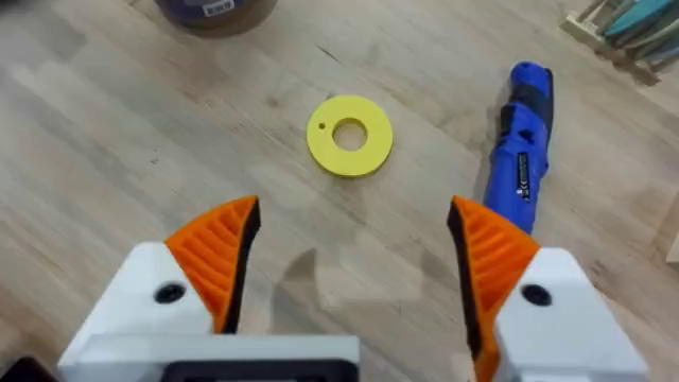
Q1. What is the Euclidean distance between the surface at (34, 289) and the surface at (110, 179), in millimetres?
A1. 119 millimetres

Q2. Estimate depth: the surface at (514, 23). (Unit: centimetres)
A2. 46.4 centimetres

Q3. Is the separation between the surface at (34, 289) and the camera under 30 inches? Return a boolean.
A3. true

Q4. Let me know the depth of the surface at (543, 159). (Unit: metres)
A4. 0.384 metres

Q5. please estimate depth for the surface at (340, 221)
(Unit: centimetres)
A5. 39.5 centimetres

